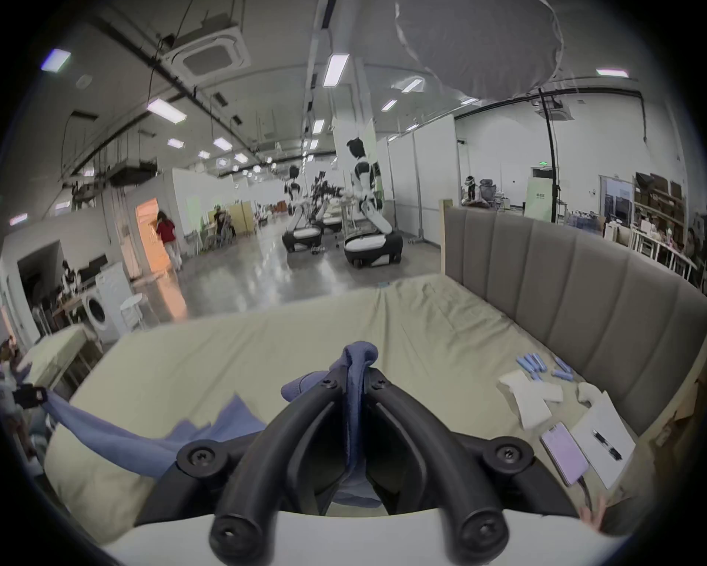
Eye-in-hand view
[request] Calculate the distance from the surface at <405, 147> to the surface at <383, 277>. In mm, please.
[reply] 2375
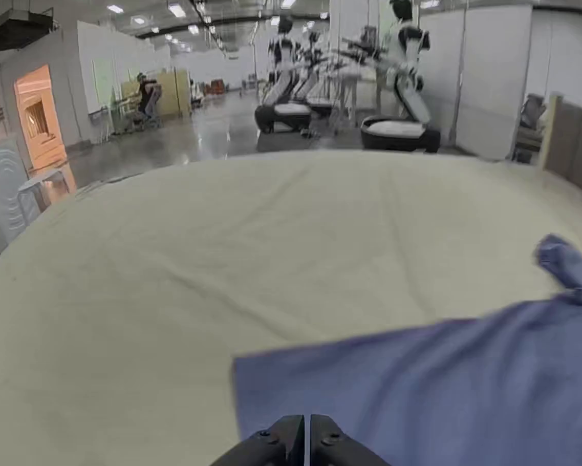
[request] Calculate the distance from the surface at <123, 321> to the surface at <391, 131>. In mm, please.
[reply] 2537
